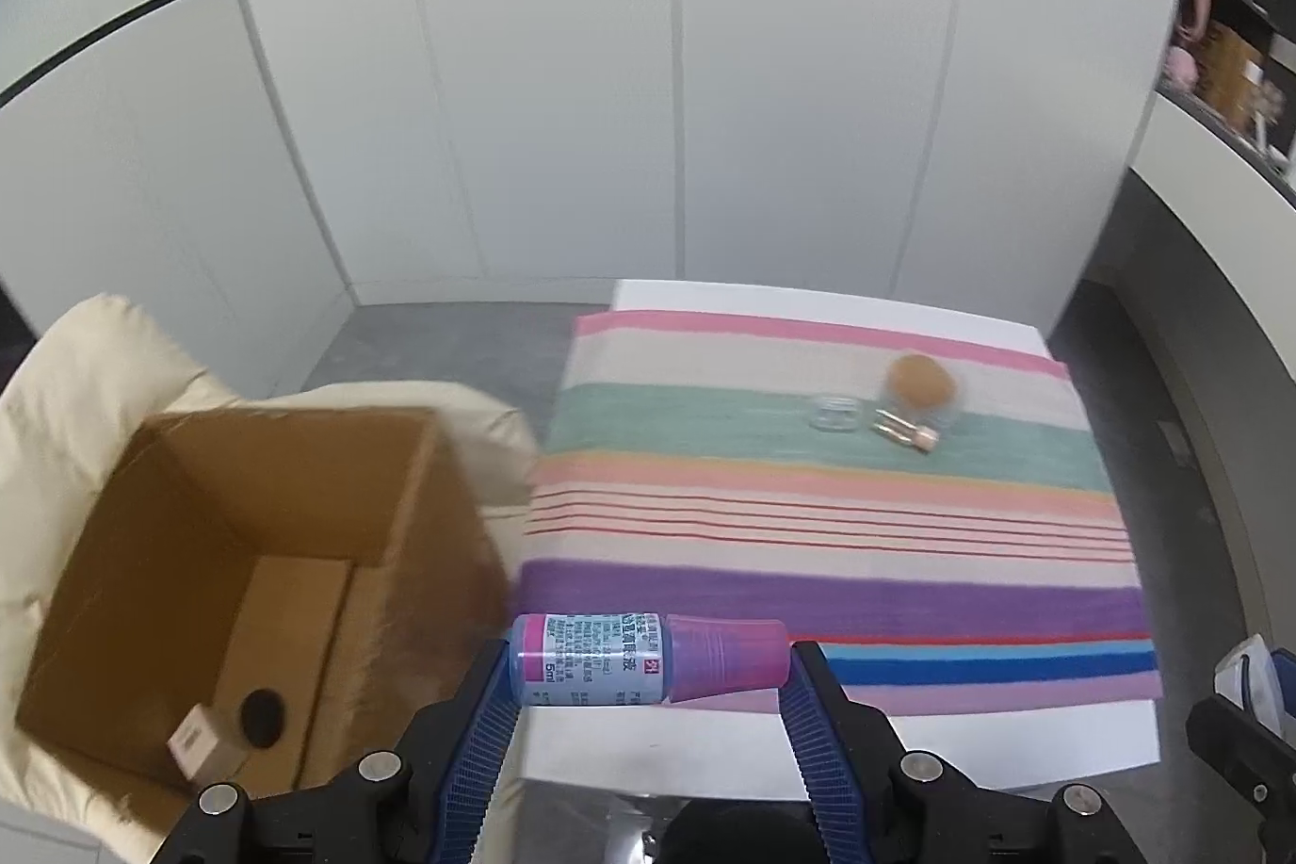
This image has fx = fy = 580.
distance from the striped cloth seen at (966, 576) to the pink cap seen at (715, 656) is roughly forty-one centimetres
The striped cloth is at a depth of forty-three centimetres.
